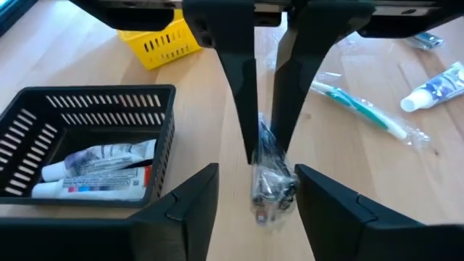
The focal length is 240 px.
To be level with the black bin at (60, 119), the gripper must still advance 14.2 centimetres.
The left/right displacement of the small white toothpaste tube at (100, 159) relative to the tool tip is 13.4 centimetres left.
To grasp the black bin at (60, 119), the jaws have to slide left.
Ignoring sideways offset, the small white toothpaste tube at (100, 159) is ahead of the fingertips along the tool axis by 9.7 centimetres.
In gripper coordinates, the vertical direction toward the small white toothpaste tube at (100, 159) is down.
